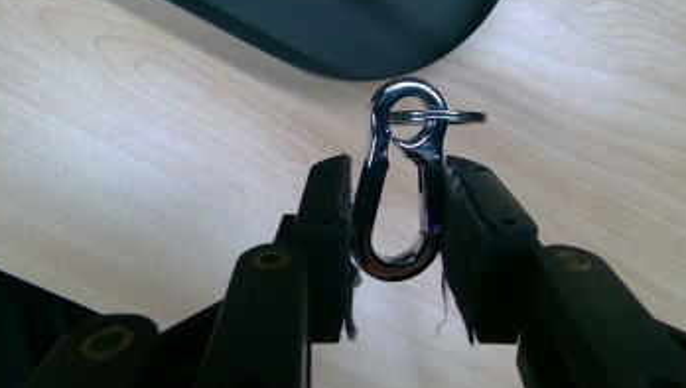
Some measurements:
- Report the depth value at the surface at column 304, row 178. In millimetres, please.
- The surface at column 304, row 178 sits about 240 millimetres away.
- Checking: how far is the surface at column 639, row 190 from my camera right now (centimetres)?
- About 24.7 centimetres from the camera.
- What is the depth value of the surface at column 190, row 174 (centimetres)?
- It's about 23.9 centimetres away.
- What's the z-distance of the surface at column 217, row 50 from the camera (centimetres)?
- The surface at column 217, row 50 sits about 22.5 centimetres away.
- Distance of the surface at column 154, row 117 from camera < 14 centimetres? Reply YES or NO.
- NO
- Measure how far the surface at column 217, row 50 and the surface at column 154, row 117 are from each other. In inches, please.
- approx 1.9 inches
